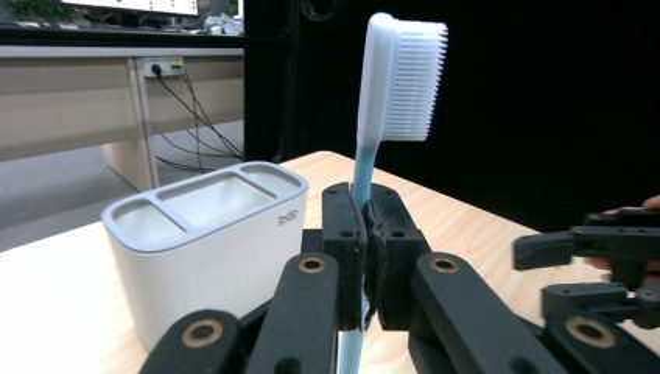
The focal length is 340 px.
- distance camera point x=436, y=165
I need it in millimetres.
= 1161
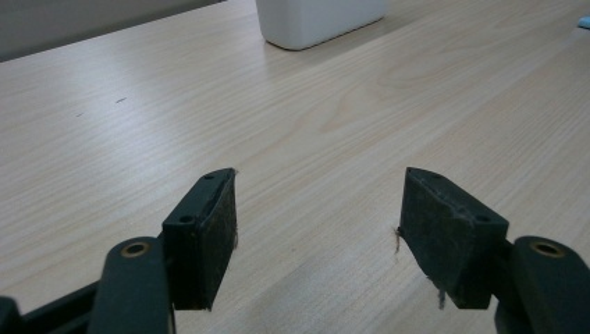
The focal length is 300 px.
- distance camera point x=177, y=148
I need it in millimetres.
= 198
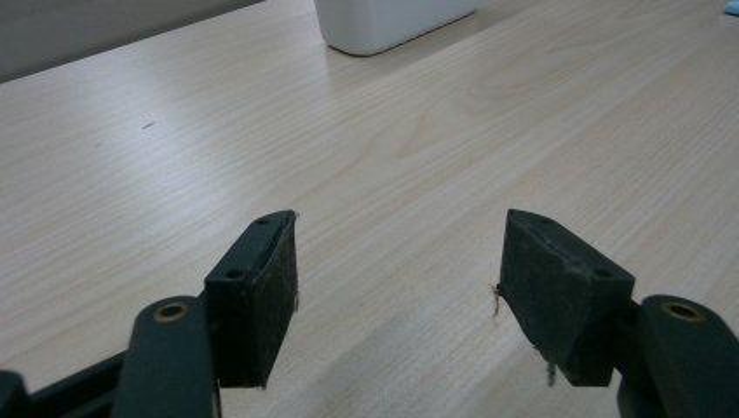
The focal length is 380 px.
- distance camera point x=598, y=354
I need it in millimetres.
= 72
